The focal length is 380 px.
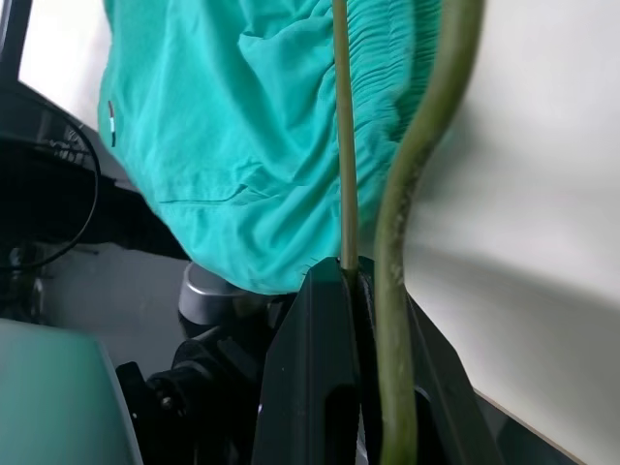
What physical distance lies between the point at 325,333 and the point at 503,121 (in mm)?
130

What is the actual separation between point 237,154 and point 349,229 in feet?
0.339

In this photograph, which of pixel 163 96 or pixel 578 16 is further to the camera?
pixel 163 96

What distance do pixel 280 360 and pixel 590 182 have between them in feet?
0.434

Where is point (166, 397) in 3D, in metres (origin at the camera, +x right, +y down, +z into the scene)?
(-0.084, 0.100, 0.227)

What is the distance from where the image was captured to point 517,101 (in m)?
0.149

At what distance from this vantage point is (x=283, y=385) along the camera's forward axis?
2.42 inches

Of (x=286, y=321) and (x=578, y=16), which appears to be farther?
(x=578, y=16)

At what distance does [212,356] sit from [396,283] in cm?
23.6

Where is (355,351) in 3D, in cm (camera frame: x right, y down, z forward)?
(0.8, 2.0, 6.4)

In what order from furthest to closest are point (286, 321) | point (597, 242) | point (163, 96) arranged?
point (163, 96) > point (597, 242) > point (286, 321)

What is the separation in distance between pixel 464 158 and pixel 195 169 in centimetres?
13.2

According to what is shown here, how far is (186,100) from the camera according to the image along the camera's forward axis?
0.200 meters

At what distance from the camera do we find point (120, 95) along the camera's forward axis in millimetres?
274

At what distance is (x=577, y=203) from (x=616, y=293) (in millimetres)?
34

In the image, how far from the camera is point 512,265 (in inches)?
5.94

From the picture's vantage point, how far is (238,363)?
0.273 m

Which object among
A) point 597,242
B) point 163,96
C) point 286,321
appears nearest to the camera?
point 286,321

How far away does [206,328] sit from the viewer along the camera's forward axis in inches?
13.61

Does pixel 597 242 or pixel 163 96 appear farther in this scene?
pixel 163 96

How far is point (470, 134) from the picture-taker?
0.158 m

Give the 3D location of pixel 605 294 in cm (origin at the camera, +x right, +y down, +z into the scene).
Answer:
(10.7, 2.2, 13.4)

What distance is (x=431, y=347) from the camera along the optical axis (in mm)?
66
